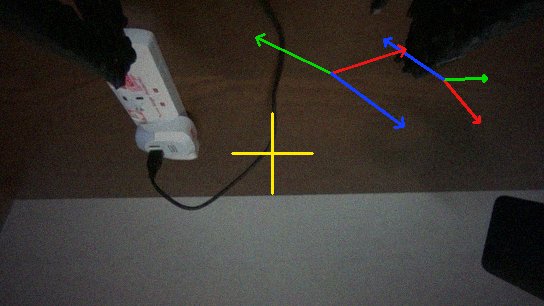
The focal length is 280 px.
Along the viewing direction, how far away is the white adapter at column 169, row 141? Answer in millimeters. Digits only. 325
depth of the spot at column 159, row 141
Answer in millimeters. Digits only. 324
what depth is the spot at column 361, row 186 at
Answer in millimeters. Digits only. 598
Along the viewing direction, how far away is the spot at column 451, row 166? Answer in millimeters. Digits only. 540
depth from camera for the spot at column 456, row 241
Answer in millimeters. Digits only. 564
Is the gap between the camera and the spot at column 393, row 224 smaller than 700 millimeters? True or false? true
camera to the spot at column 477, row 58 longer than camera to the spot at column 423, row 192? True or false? false
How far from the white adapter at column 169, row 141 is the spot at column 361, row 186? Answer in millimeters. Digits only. 422
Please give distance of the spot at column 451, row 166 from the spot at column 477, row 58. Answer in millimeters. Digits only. 288
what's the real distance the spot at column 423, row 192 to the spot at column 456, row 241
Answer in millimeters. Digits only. 115
